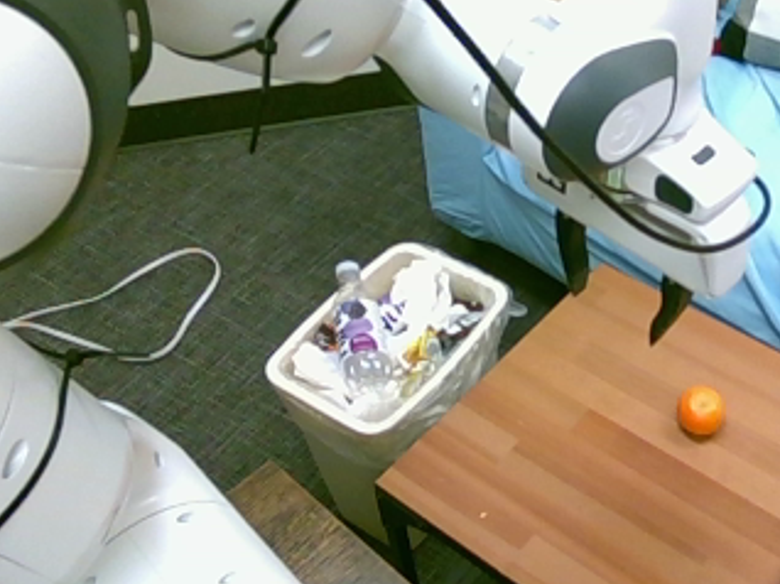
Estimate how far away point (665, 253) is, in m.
0.741
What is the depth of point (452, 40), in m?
0.600
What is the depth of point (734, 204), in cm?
69.3
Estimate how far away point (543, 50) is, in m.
0.568
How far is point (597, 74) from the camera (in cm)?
55.9
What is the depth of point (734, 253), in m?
0.711
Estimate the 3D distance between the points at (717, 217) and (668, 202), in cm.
3.6
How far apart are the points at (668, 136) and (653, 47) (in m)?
0.099
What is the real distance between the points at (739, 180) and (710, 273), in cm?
7.3
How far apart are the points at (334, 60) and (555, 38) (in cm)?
20.2
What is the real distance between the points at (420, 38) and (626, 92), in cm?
13.6
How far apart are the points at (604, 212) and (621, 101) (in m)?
0.201
